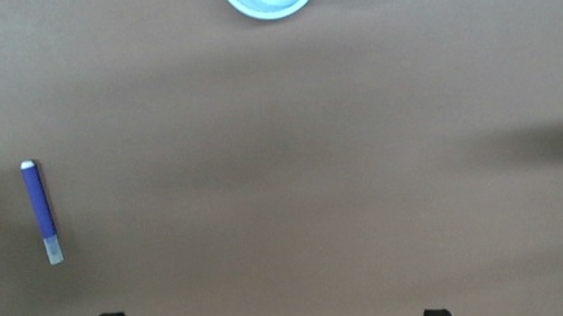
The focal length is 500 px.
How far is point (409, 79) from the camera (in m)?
0.53
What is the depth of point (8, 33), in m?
0.55
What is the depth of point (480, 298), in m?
0.59
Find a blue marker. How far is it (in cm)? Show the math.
Position in the image: (30, 172)
Opposite edges: (26, 160), (58, 262)
Span in pixels = sqrt((58 - 26)**2 + (262 - 160)**2) = 107 px
Actual span ~ 13.3 cm
Distance = focal length * actual span / span in pixels = 500 * 13.3 / 107 = 62.1 cm
